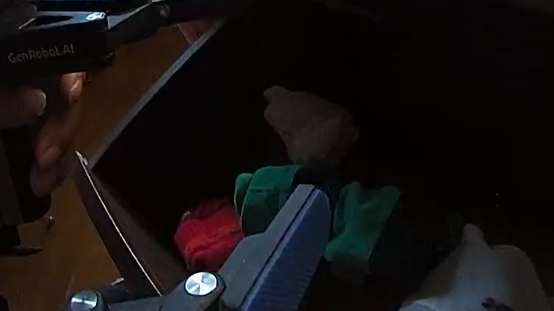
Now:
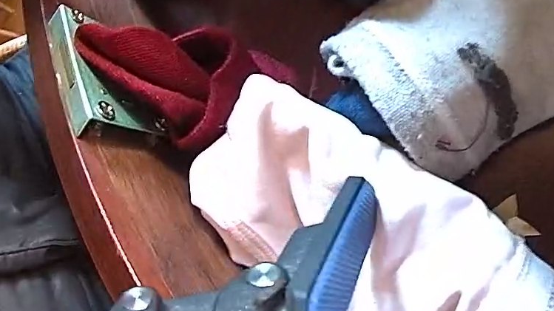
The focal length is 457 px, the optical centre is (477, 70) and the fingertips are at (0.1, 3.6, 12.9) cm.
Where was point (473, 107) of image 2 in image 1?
out of view
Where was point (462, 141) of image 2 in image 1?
out of view
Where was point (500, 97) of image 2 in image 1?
out of view
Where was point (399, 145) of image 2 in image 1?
out of view
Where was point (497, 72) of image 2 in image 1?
[509, 310]
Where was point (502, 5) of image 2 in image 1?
[499, 272]
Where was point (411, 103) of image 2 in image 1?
out of view
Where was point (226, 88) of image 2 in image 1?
out of view
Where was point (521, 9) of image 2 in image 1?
[511, 271]
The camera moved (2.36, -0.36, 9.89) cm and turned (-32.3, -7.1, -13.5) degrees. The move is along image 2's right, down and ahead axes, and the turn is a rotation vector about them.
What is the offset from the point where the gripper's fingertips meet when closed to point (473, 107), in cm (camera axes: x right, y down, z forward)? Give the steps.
In image 1: out of view, so can't triangulate
Depth by eye ~ 13.7 cm
Right of the camera = (x - centre x) * depth / focal length = (473 - 477) * 13.7 / 457 = -0.1 cm
Down from the camera = (y - centre y) * depth / focal length = (107 - 70) * 13.7 / 457 = 1.1 cm
Offset = (right, down, depth) - fingertips = (-0.1, 1.1, 13.7) - (0.1, 3.6, 12.9) = (-0.2, -2.5, 0.8) cm
Is that point where the fingertips would close? no
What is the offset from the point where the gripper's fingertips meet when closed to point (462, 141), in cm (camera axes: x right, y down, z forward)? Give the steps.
In image 1: out of view, so can't triangulate
Depth by eye ~ 14.0 cm
Right of the camera = (x - centre x) * depth / focal length = (462 - 477) * 14.0 / 457 = -0.5 cm
Down from the camera = (y - centre y) * depth / focal length = (141 - 70) * 14.0 / 457 = 2.2 cm
Offset = (right, down, depth) - fingertips = (-0.5, 2.2, 14.0) - (0.1, 3.6, 12.9) = (-0.6, -1.4, 1.1) cm
Is that point where the fingertips would close? maybe
